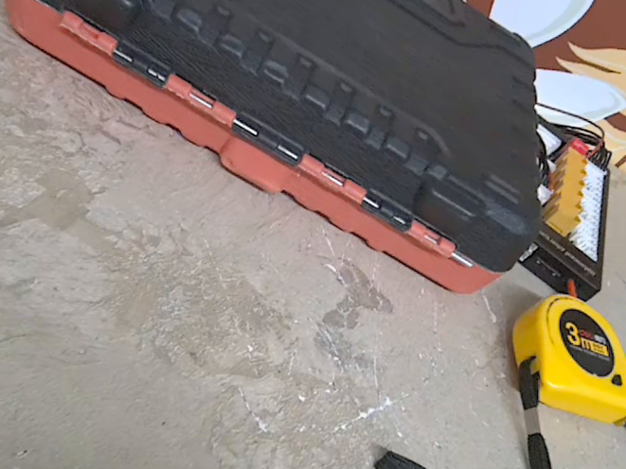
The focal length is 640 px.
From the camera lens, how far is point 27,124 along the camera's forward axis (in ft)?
0.88

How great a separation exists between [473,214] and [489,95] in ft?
0.29

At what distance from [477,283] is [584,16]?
28.1 centimetres

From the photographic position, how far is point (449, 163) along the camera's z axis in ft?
0.97

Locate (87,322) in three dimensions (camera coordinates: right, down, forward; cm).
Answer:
(-8.3, 3.1, 22.7)

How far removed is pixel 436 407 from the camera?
284 millimetres

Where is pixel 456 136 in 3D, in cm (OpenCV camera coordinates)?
(6.7, -4.2, 31.2)

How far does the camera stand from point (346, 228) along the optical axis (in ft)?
1.04

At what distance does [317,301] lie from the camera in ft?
0.94

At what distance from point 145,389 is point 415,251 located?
152mm

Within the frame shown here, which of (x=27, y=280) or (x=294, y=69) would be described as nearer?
(x=27, y=280)

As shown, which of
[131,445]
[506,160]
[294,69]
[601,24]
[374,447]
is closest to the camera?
[131,445]

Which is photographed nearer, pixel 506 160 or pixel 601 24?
pixel 506 160

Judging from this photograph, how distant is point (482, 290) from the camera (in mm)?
352

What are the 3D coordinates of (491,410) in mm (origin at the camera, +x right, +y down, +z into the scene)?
(83, 79, 300)

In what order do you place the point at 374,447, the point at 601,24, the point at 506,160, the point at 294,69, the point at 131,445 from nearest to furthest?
the point at 131,445 → the point at 374,447 → the point at 294,69 → the point at 506,160 → the point at 601,24

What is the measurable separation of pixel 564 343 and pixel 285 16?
197mm

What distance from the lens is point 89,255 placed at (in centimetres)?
24.5

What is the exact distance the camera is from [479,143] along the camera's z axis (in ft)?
1.04

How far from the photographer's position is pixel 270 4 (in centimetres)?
30.7

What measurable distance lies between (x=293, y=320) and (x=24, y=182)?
0.12 meters

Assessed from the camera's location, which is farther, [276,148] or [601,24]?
[601,24]

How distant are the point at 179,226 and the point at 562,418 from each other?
20.7 centimetres
